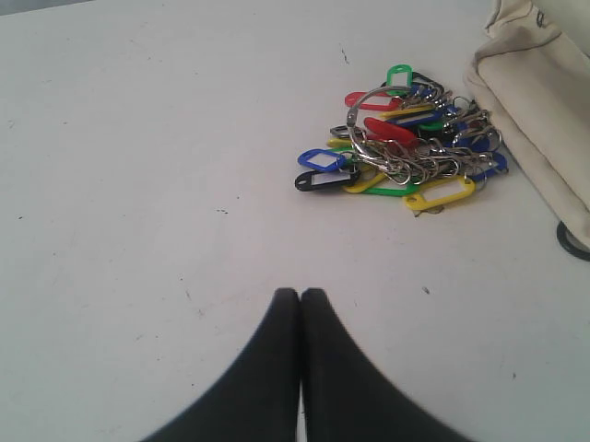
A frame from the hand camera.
| point (44, 126) distance from lens | 16.7 inches |
| tags pixel | (400, 157) |
| which farther point (542, 66) or point (178, 69) | point (178, 69) |
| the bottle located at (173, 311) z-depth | not in the image |
